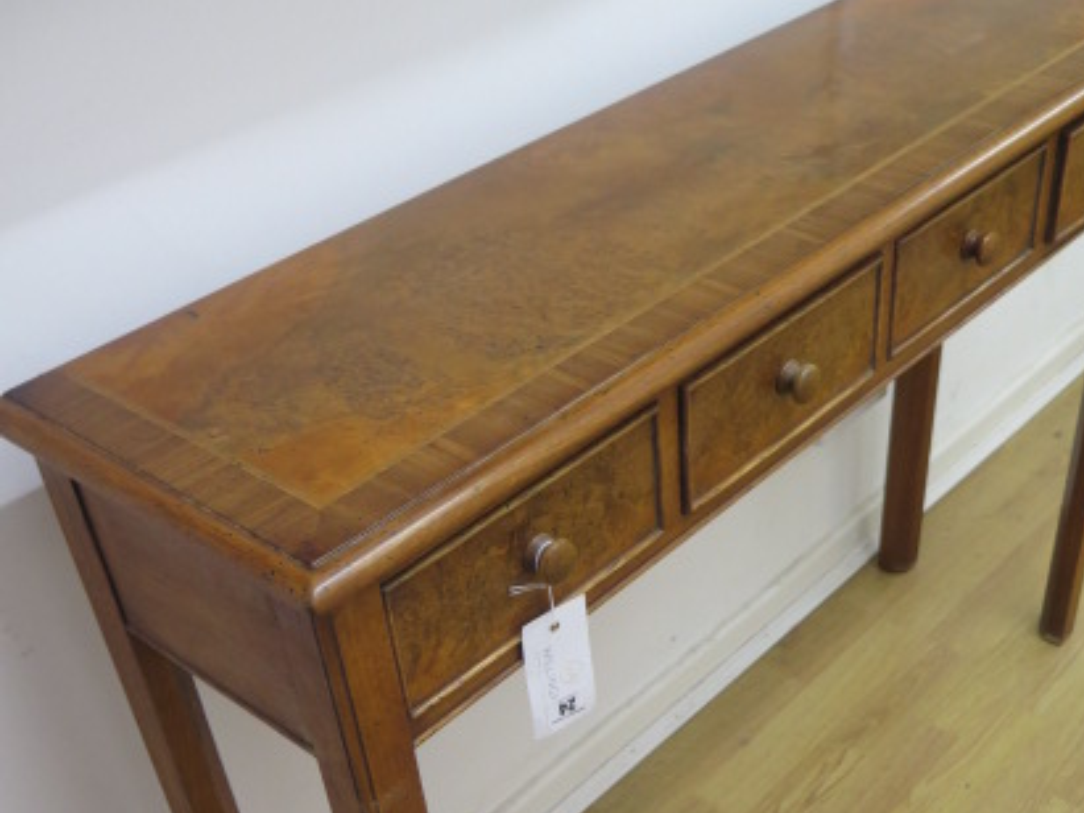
Input: What's the actual width across the white paper tag near <557, 666>?
Output: The real width of the white paper tag near <557, 666> is roughly 0.05 metres.
